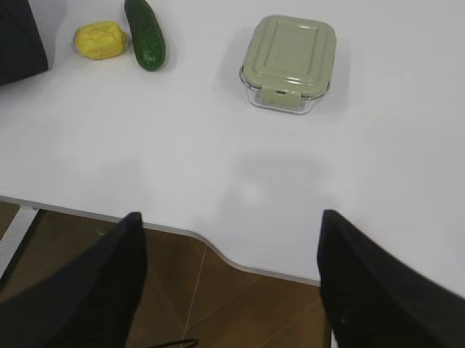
Work out how far the worktop at (218, 145) is from the lunch box at (290, 61).
It comes to 13.1 cm.
Judging by the image, how wide do you think the lunch box is?
10.6 cm or so.
Along the viewing direction, how far away is the lunch box?
The depth is 42.2 cm.
